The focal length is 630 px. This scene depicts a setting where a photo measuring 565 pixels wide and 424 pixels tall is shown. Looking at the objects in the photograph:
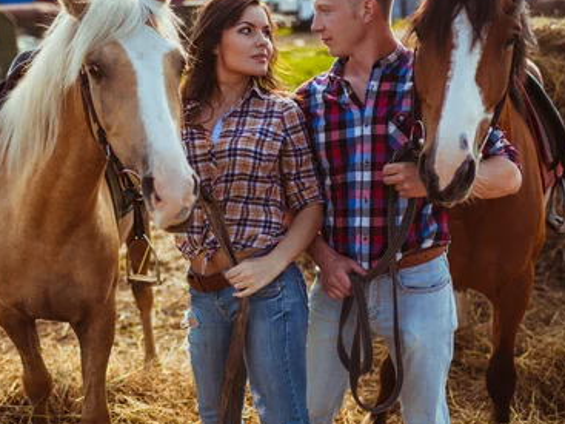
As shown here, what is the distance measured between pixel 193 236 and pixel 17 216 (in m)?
0.80

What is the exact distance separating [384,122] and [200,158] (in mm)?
582

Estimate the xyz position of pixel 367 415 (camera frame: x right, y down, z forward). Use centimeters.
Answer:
(42, 101, 315)

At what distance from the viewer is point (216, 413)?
6.77 feet

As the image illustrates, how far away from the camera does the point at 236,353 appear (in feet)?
6.13

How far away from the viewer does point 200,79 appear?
1.98 m

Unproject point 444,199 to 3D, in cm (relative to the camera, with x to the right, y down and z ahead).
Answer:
(43, -3, 171)

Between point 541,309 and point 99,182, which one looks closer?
point 99,182

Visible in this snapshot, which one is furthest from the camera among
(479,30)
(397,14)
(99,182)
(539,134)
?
(397,14)

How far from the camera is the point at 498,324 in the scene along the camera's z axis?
2.98 m

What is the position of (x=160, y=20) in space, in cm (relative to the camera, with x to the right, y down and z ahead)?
(-36, -56, 187)

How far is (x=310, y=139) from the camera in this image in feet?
6.70

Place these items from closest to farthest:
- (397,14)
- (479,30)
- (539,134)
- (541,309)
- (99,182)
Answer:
1. (479,30)
2. (99,182)
3. (539,134)
4. (541,309)
5. (397,14)

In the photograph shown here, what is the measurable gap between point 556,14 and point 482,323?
4517 millimetres

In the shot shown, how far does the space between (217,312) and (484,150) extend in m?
0.98

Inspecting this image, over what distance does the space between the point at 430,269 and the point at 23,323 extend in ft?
5.45

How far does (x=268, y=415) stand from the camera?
1.94m

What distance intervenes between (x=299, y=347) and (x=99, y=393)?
1.01 meters

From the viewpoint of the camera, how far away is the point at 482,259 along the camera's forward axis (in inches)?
109

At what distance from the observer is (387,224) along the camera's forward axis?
201 centimetres

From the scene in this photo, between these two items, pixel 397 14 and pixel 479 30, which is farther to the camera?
pixel 397 14

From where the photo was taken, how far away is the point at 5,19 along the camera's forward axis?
678 inches
